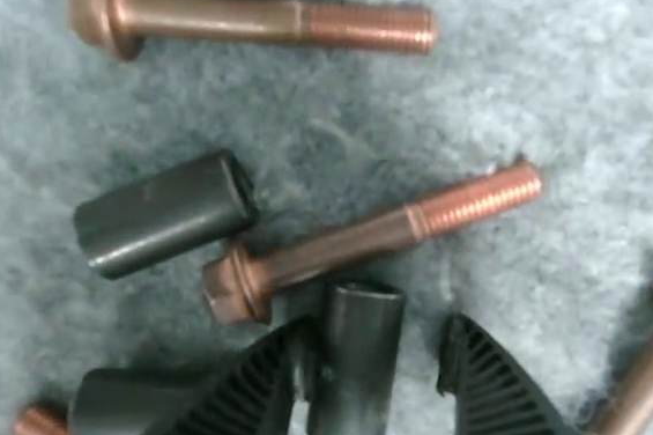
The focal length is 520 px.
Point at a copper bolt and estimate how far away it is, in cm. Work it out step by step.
Position in the image: (239, 282)
Edges: (209, 302), (478, 178)
Size in the image = √((478 − 209)² + (302 − 178)²) = 296 px
Actual size ≈ 5.6 cm
Depth = focal length × actual size ÷ size in the image = 520 × 5.6 ÷ 296 = 9.8 cm
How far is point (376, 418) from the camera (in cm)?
10.5
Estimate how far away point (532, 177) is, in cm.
10.0
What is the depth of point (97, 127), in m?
0.10
